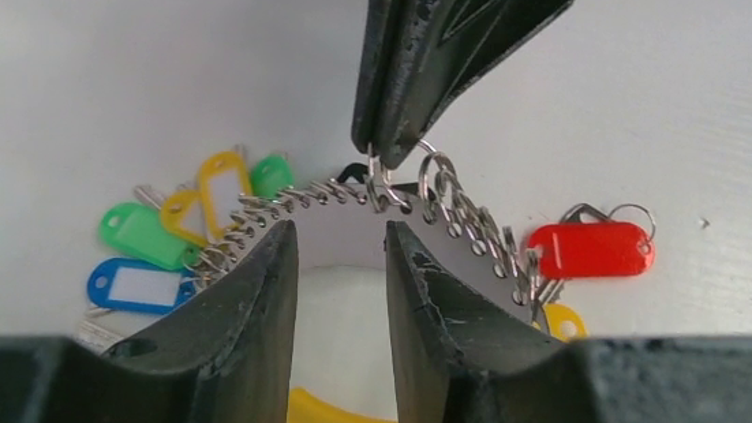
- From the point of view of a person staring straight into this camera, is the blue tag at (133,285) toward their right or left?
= right
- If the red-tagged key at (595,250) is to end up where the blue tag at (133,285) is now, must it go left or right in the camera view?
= left
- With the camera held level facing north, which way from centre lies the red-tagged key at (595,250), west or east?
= east
